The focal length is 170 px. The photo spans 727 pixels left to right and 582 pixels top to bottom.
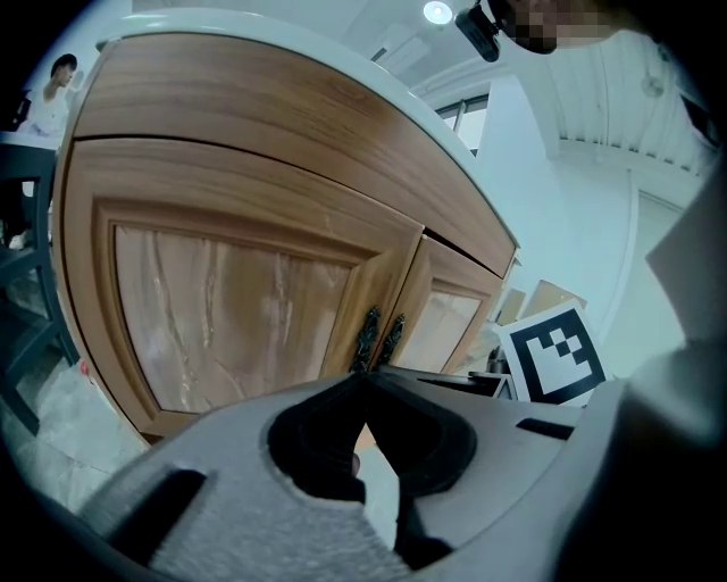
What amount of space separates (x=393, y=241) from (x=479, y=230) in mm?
142

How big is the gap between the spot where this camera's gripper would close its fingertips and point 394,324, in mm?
66

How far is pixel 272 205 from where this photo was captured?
0.085m

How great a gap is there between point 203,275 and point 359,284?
0.106 metres

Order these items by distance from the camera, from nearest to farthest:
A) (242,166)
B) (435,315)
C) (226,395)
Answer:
(242,166), (226,395), (435,315)

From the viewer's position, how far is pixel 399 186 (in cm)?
11.6

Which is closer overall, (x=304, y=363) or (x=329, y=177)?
(x=329, y=177)

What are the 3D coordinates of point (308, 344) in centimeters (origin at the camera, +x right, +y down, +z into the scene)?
(-4.5, 4.7, 13.4)

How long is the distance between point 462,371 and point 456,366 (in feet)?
2.010

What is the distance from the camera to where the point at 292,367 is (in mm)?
135

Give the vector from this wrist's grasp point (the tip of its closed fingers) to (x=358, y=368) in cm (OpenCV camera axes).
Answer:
(-1.2, 2.9, 5.5)

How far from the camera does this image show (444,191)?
137 millimetres

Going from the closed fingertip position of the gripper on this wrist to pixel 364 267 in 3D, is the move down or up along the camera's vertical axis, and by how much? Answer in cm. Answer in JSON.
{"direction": "up", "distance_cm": 6.9}

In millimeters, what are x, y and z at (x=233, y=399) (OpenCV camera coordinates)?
(-121, 105, 121)

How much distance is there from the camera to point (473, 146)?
2.428 meters

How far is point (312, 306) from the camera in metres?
0.123

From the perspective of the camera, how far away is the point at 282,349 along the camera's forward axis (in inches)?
4.91

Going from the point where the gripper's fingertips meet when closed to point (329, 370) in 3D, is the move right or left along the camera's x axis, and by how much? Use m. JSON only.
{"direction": "left", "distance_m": 0.040}

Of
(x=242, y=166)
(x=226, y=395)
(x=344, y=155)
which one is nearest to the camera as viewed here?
(x=242, y=166)

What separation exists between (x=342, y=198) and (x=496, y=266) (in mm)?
294

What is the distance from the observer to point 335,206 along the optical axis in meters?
0.102

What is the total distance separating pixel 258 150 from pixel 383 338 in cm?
17.8

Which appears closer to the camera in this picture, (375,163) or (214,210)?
(214,210)

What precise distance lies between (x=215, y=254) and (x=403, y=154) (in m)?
0.143

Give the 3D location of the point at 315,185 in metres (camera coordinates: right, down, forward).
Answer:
(-0.028, -0.061, 0.091)

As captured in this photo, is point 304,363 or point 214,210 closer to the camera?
point 214,210

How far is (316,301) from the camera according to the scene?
4.84 inches
